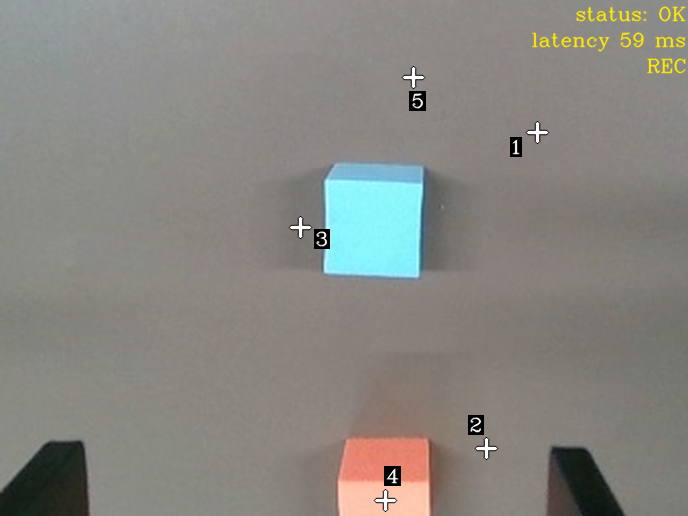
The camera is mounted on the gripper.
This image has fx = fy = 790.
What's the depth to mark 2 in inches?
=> 22.8 inches
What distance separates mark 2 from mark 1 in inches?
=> 9.1 inches
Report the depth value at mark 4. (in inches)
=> 21.0 inches
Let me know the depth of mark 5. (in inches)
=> 20.0 inches
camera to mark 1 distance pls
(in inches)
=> 20.1 inches
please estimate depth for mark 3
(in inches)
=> 21.5 inches
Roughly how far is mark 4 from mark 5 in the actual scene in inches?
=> 11.0 inches
